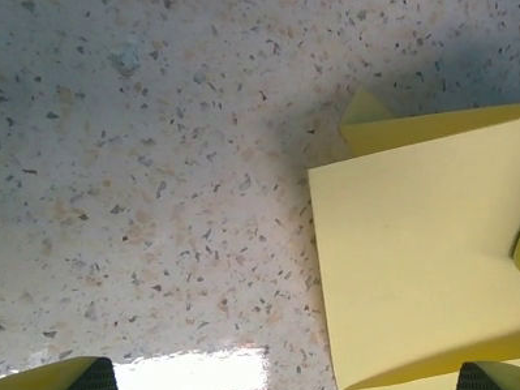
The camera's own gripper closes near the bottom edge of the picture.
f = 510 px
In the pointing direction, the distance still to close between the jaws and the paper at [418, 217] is 8.0 cm.
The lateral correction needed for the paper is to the right.
